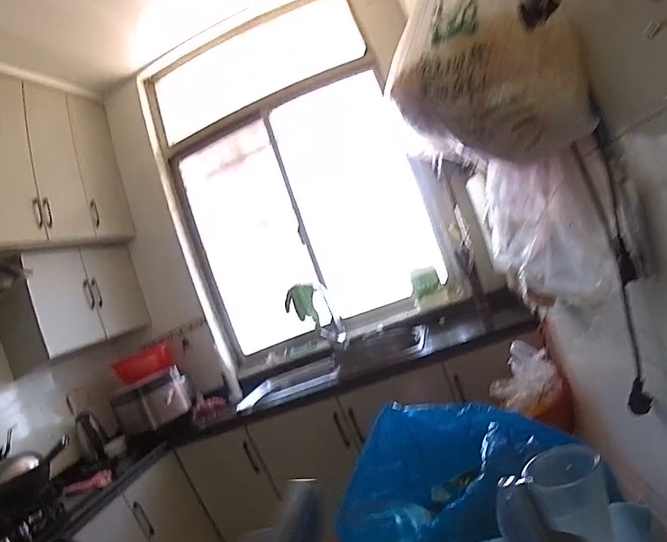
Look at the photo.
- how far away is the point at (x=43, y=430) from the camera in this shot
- ~5.4 feet
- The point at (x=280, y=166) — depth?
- ~7.2 feet
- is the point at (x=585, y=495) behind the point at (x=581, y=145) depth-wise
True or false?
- false
